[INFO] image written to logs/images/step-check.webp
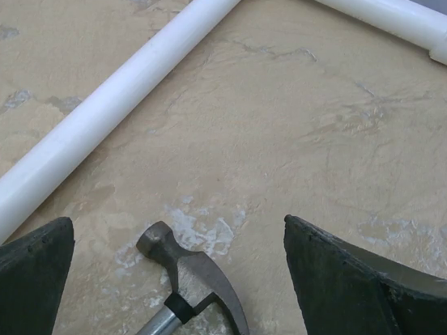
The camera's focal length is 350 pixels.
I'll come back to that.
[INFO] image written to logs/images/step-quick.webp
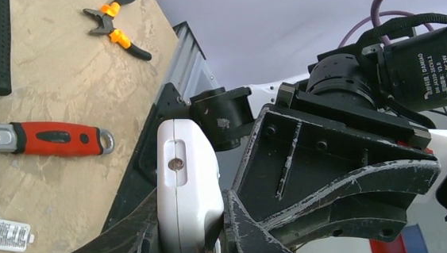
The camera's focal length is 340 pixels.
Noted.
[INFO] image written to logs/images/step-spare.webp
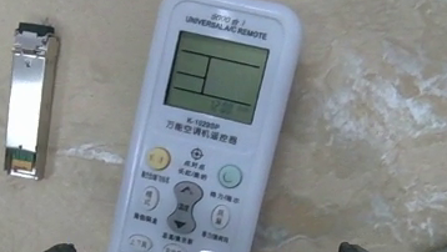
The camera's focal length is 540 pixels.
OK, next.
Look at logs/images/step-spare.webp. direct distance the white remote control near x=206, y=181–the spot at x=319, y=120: 48 millimeters
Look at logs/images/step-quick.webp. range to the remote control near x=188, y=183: 107 millimeters
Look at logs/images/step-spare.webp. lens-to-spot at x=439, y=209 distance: 193 millimeters
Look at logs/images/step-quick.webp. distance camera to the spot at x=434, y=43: 233 millimeters
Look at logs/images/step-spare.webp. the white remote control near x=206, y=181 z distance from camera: 182 millimeters
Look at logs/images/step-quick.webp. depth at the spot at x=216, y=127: 471 millimeters
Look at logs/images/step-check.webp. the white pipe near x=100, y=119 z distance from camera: 201 millimeters
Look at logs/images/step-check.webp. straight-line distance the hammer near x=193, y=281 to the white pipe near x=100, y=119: 106 millimeters
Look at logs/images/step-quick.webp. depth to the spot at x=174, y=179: 108 millimeters
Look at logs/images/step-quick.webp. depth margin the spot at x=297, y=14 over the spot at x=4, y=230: 431 millimeters
